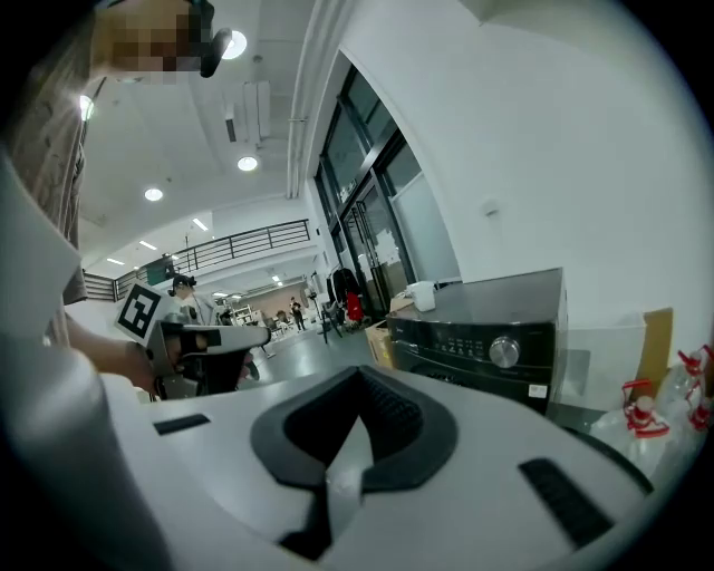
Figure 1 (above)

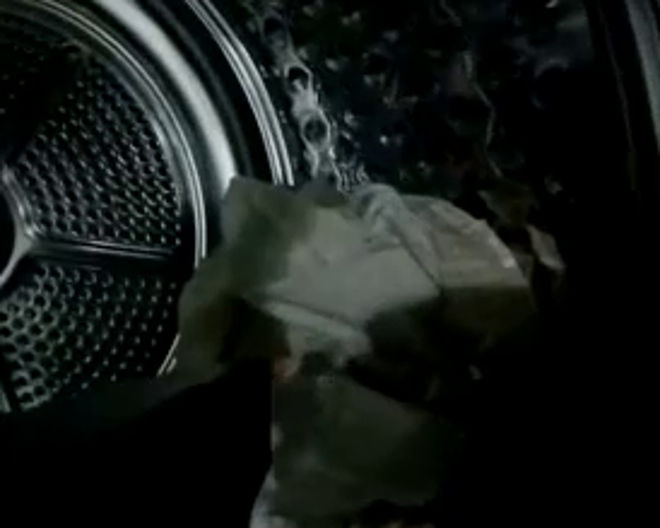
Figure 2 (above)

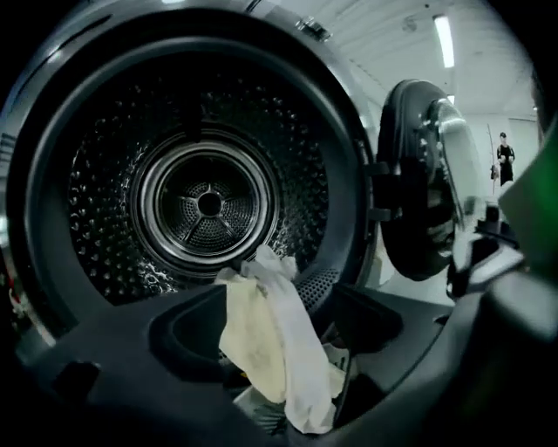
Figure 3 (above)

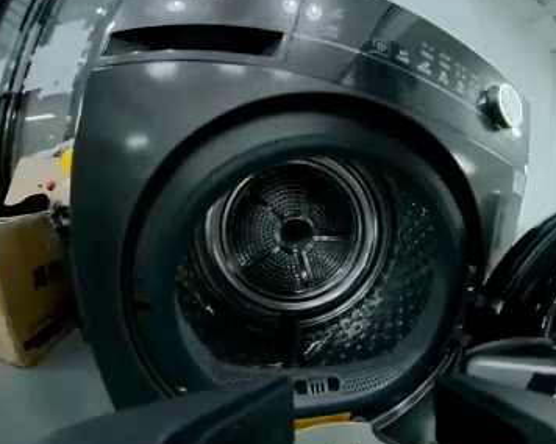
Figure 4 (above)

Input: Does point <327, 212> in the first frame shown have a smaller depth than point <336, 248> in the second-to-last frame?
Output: No.
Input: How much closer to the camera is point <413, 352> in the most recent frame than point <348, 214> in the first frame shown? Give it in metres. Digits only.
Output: 3.13
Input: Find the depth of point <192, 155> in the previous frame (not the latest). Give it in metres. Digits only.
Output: 0.42
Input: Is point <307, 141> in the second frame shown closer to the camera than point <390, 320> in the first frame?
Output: Yes.
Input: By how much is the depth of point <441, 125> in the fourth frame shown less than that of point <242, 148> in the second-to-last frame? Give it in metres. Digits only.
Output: 0.27
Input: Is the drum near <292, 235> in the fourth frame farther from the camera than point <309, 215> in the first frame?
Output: No.
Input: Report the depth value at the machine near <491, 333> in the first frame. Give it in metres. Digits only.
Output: 0.30
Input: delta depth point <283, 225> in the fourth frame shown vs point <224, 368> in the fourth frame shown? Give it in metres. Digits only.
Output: 0.40
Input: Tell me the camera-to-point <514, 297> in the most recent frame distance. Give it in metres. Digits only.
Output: 0.19
